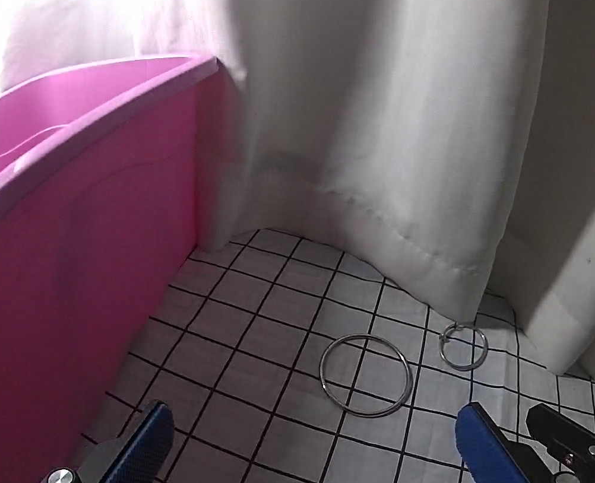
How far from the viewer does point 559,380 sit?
0.832 feet

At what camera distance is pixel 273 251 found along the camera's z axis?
1.193 ft

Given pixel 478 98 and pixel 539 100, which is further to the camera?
pixel 539 100

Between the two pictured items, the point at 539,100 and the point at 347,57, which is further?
the point at 347,57

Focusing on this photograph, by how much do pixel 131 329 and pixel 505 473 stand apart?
265mm

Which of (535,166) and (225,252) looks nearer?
(535,166)

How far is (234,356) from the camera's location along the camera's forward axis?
0.265m

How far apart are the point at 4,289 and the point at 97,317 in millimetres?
89

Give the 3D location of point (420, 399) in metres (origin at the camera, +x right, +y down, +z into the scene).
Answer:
(0.092, 0.115, 0.242)

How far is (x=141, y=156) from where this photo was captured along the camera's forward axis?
0.704ft

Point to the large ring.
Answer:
(364,374)

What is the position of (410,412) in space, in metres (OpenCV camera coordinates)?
(0.082, 0.121, 0.234)

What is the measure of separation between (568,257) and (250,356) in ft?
0.864

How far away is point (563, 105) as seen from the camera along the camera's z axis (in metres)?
0.207

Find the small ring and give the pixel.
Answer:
[464,345]

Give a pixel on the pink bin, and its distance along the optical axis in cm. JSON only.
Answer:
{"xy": [18, 275], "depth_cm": 12.9}

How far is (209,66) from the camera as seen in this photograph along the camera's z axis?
24.4cm

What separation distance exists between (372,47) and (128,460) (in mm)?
293

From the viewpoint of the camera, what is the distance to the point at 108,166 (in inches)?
7.15

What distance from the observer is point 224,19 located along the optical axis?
0.231 metres
